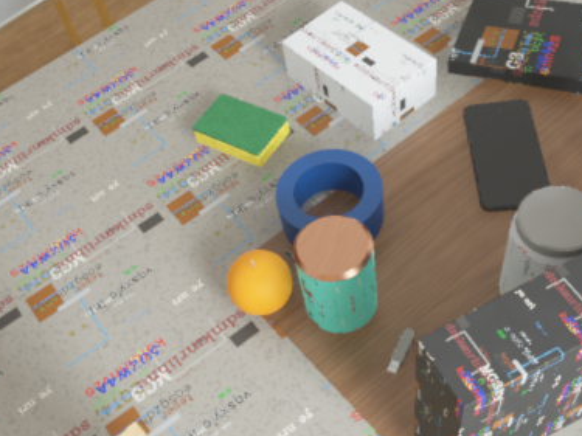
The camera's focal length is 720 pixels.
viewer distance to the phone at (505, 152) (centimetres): 83.3
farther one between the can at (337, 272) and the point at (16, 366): point at (16, 366)
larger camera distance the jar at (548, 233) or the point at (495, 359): jar at (548, 233)
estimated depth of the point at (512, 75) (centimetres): 89.5
